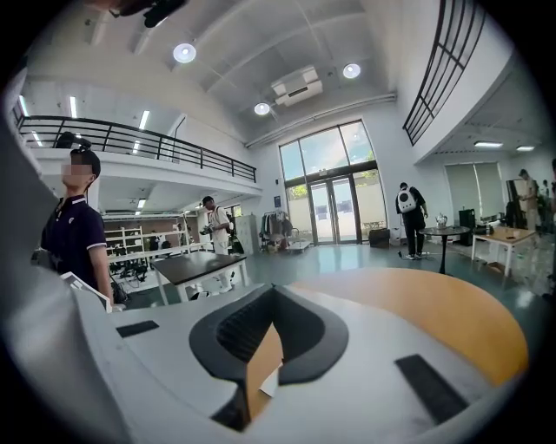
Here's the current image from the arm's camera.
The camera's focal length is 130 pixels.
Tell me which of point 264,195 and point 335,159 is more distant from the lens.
That would be point 264,195.
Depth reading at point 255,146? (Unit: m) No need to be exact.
Around 4.9 m.
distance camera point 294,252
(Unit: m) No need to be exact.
It's roughly 3.8 m from the lens.
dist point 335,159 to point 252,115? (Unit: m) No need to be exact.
I'd say 3.4 m.
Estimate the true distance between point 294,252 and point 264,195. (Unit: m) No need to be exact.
roughly 2.4 m
